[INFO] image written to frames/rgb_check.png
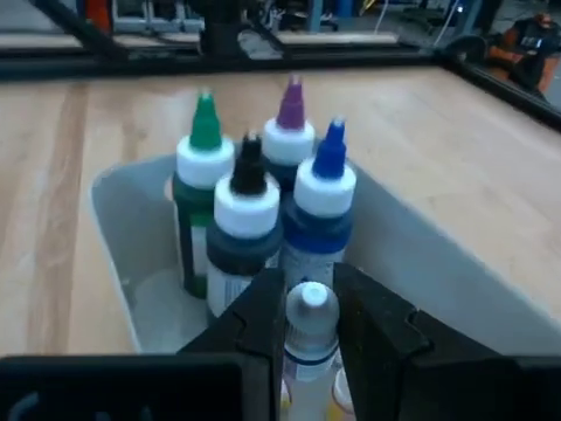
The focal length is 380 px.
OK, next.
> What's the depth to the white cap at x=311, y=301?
~8.8 cm
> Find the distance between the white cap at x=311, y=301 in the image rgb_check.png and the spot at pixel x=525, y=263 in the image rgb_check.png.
~25.9 cm
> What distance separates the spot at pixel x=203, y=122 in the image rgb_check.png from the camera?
~16.8 cm
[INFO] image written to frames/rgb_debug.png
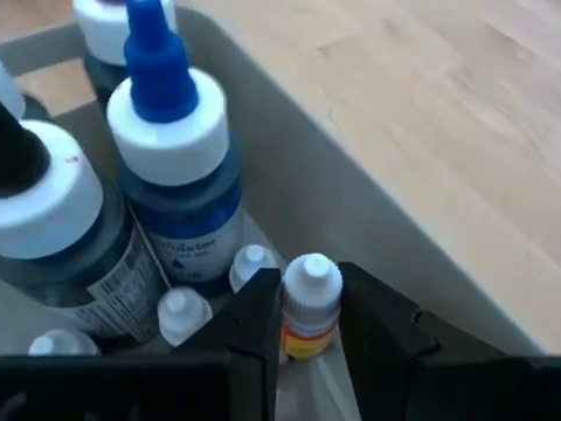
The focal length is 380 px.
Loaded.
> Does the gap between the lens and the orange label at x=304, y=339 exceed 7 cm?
Yes
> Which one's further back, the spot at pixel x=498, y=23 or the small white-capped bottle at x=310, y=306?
The spot at pixel x=498, y=23
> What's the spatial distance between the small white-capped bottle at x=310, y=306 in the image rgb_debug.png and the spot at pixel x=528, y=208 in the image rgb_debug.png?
~17.0 cm
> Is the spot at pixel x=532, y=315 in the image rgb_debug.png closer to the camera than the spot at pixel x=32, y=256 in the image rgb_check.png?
Yes
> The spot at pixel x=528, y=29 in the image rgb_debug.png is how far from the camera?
~29.2 cm
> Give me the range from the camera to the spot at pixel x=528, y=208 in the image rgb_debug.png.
~20.2 cm
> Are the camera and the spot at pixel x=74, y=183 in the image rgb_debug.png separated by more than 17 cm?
No
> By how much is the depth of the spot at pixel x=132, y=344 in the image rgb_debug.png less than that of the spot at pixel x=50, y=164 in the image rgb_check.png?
16.8 cm
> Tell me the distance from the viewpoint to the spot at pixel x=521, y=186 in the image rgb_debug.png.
~20.9 cm
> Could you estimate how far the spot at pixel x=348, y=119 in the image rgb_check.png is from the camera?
~44.0 cm
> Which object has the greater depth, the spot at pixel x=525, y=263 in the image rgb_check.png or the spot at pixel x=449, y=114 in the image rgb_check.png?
The spot at pixel x=449, y=114 in the image rgb_check.png
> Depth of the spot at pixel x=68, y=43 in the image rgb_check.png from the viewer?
~49.3 cm
